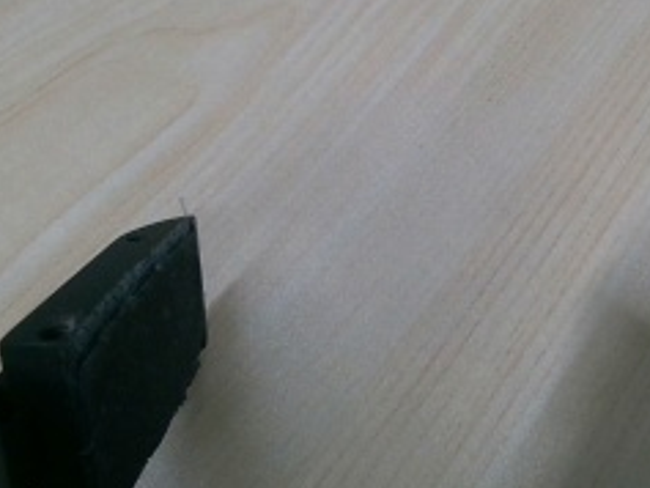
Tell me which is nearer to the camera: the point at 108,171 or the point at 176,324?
the point at 176,324

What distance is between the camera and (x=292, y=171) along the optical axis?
0.119 metres

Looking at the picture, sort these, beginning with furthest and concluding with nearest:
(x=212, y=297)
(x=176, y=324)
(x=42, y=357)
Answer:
(x=212, y=297) → (x=176, y=324) → (x=42, y=357)

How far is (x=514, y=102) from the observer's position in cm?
12.2

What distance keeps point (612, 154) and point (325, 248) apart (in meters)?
0.061

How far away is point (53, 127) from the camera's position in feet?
0.423

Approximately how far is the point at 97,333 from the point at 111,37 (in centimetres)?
9.6

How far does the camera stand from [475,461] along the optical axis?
93 millimetres

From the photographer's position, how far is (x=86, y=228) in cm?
11.8

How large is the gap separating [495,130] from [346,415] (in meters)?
0.064

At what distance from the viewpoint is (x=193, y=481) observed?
0.096 metres

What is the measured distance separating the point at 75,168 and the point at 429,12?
0.084 meters

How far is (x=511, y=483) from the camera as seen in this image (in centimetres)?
9.1

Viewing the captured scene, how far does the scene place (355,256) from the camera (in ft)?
0.360

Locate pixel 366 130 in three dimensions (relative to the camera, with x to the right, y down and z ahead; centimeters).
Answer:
(0.9, -2.4, 12.2)

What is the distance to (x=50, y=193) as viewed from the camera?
4.80 inches

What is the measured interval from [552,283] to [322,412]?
0.151 feet

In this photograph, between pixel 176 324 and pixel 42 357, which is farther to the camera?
pixel 176 324

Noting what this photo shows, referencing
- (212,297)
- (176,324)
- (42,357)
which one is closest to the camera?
(42,357)

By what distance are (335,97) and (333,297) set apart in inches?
1.78

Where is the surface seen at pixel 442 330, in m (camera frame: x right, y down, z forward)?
(0.021, 0.015, 0.102)

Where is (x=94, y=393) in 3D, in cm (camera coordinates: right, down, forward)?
(-2.4, 1.5, 6.5)

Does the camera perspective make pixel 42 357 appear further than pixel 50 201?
No
